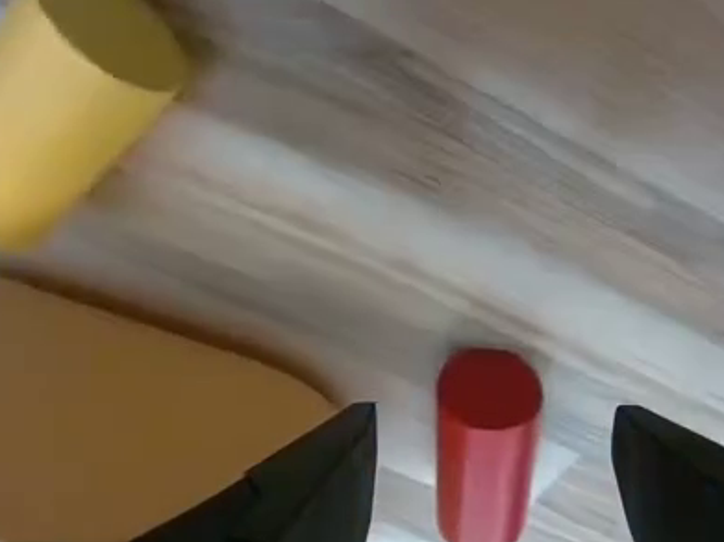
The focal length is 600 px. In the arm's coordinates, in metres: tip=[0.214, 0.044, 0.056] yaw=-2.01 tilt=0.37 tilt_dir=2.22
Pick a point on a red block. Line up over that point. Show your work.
Red block: pixel (489, 385)
Going straight down, the gripper lands at: (524, 253)
Error right in the picture ≈ -0.006 m
Error up in the picture ≈ -0.037 m
Picture right, in the arm's axes = (cos(yaw), sin(yaw)) = (cos(-2.01), sin(-2.01)) = (-0.425, -0.905)
Picture up, in the arm's axes = (-sin(yaw), cos(yaw)) = (0.905, -0.425)
Move = error right × picture right + error up × picture up = -0.006 × (-0.425, -0.905) + (-0.037) × (0.905, -0.425) = (-0.031, 0.021) m
New position = tip + move = (0.214, 0.044) + (-0.031, 0.021) = (0.183, 0.065) m
Length of the move = √((-0.031)² + 0.021²) = 0.037 m
Lined up before moving (within 0.02 m)? 0.037 ≥ 0.02, so no
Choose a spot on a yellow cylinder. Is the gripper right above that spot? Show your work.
Yellow cylinder: pixel (78, 71)
Going straight down, the gripper lands at: (524, 253)
Error right in the picture ≈ -0.084 m
Error up in the picture ≈ 0.051 m
Picture right, in the arm's axes = (cos(yaw), sin(yaw)) = (cos(-2.01), sin(-2.01)) = (-0.425, -0.905)
Picture up, in the arm's axes = (-sin(yaw), cos(yaw)) = (0.905, -0.425)
Move = error right × picture right + error up × picture up = -0.084 × (-0.425, -0.905) + 0.051 × (0.905, -0.425) = (0.082, 0.054) m
New position = tip + move = (0.214, 0.044) + (0.082, 0.054) = (0.296, 0.098) m
Length of the move = √(0.082² + 0.054²) = 0.098 m
Lined up (within 0.02 m)? 0.098 ≥ 0.02, so no
